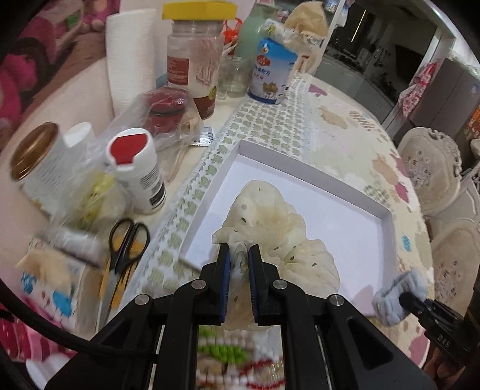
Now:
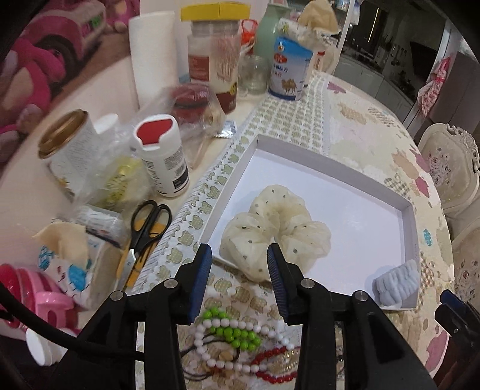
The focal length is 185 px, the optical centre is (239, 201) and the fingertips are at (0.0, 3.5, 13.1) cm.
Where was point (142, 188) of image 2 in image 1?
[117, 206]
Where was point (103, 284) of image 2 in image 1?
[88, 308]
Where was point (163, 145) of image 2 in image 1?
[138, 164]
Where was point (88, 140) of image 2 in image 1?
[60, 157]
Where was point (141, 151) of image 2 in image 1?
[115, 170]
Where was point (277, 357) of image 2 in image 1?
[263, 368]
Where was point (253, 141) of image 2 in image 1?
[232, 149]
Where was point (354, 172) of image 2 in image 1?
[335, 181]
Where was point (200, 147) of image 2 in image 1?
[177, 158]
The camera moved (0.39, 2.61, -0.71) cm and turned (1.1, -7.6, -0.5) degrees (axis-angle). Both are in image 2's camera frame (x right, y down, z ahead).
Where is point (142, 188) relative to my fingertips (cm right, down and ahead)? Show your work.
Match in image 1: (117, 206)
Lens distortion: too large to triangulate
Depth ~ 22.5 cm
Right of the camera ~ -13.3 cm
Down from the camera ~ -1.7 cm
From the fingertips = (right, down, depth) - fingertips = (-13.3, -1.7, 22.5) - (0.0, 3.5, 13.1) = (-13.3, -5.2, 9.4) cm
Between the fingers? no
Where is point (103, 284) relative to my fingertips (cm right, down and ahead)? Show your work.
Match in image 1: (88, 308)
Lens distortion: too large to triangulate
Depth ~ 15.7 cm
Right of the camera ~ -16.1 cm
Down from the camera ~ 9.8 cm
From the fingertips = (right, down, depth) - fingertips = (-16.1, 9.8, 15.7) - (0.0, 3.5, 13.1) = (-16.1, 6.3, 2.6) cm
Between the fingers? no
